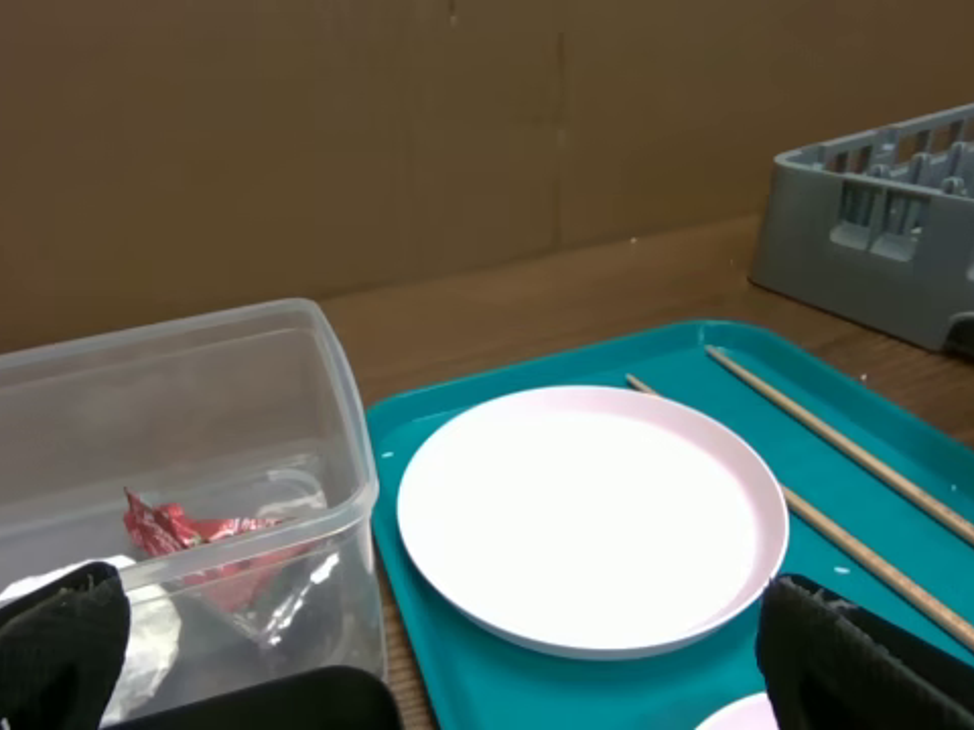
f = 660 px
Required end-effector translation to the teal serving tray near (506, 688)?
=> Right: 26 mm, then down: 161 mm, then forward: 110 mm
My fingers vs the round plate near (595, 507): how far apart, left to right?
=> Right: 79 mm
Do you need to move left to be aligned with the red wrapper?
=> Yes
What's the remaining forward stroke to the round plate near (595, 507)?
=> Around 204 mm
